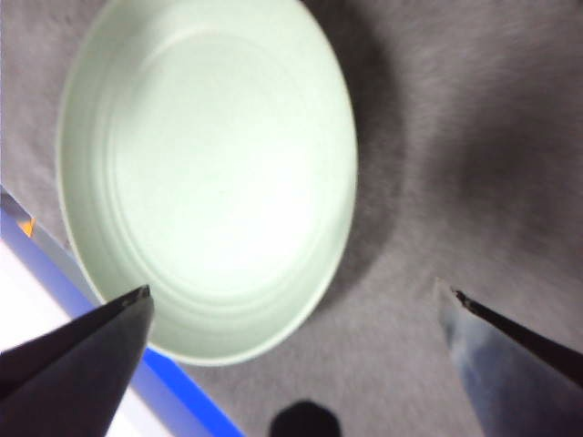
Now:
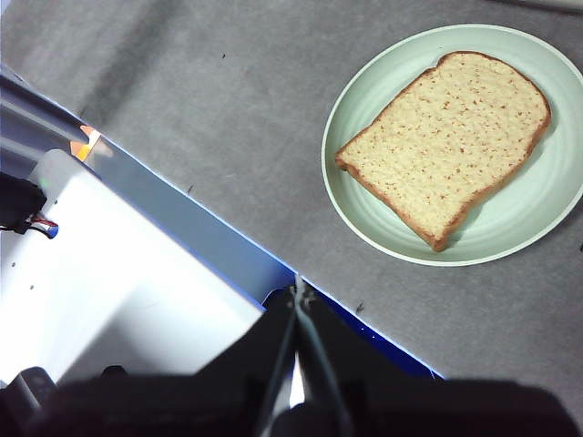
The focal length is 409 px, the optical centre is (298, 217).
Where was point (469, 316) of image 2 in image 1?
out of view
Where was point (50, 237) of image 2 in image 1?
out of view
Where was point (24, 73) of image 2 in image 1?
out of view
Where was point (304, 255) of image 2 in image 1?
[214, 373]
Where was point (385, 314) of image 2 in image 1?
out of view
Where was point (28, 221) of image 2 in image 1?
out of view
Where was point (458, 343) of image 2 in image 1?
out of view
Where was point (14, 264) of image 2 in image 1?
out of view
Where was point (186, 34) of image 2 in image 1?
out of view
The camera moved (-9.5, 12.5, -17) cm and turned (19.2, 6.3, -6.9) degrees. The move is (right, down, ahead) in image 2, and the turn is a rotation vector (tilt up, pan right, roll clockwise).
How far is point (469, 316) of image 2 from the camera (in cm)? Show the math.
Same point in image 1: out of view, so can't triangulate
Estimated depth ≈ 30.1 cm
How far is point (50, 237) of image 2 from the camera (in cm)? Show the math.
Same point in image 1: out of view, so can't triangulate
Estimated depth ≈ 49.2 cm
